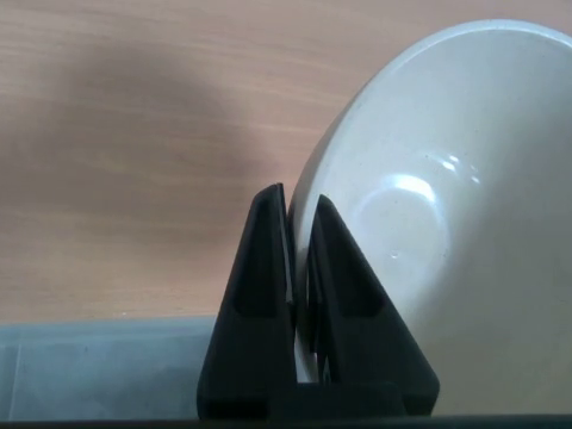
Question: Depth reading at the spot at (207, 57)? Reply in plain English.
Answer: In this image, the depth of the spot at (207, 57) is roughly 299 mm.

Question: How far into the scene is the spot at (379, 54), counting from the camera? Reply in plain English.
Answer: The camera is separated from the spot at (379, 54) by 389 mm.

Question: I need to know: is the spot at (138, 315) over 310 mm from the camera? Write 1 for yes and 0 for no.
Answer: 0

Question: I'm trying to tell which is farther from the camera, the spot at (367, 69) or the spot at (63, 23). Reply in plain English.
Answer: Of the spot at (367, 69) and the spot at (63, 23), the more distant from the viewpoint is the spot at (367, 69).

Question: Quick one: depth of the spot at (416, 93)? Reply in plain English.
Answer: Seen from the camera, the spot at (416, 93) lies at a depth of 137 mm.

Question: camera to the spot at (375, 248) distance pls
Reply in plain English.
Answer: Along the camera's viewing axis, the spot at (375, 248) is 158 mm out.

